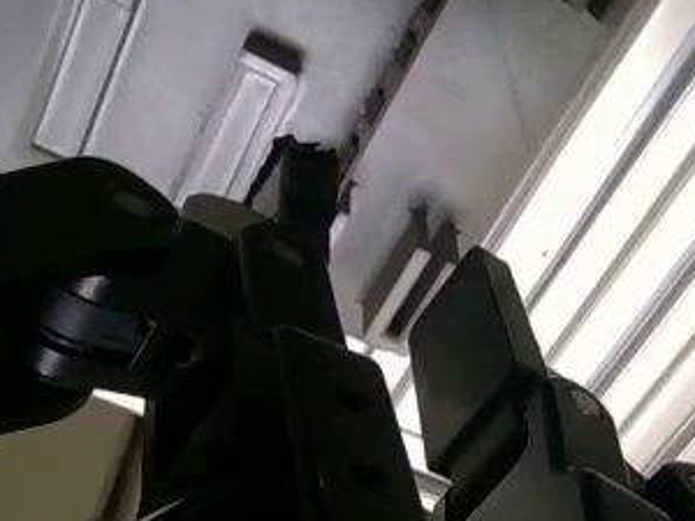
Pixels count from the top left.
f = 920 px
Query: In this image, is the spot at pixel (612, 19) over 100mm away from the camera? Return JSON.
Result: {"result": true}
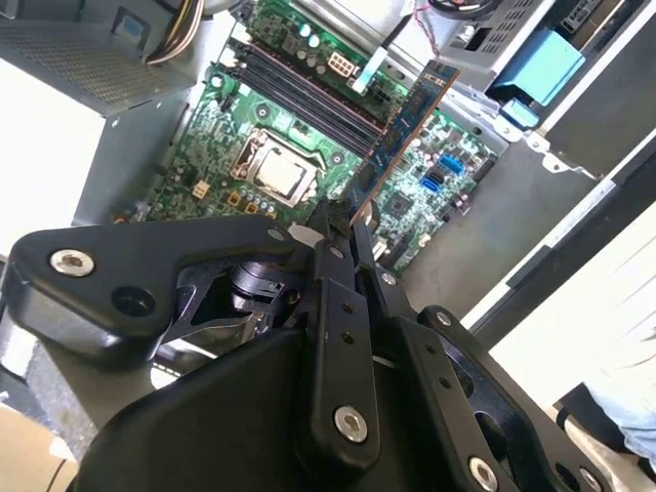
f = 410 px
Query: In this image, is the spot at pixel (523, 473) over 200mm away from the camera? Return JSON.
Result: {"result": false}
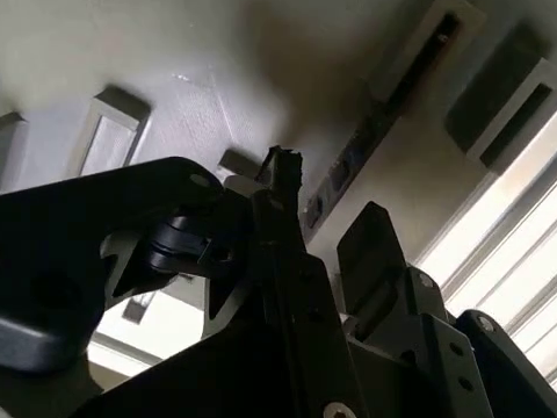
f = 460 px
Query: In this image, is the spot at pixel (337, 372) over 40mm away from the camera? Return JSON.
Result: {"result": true}
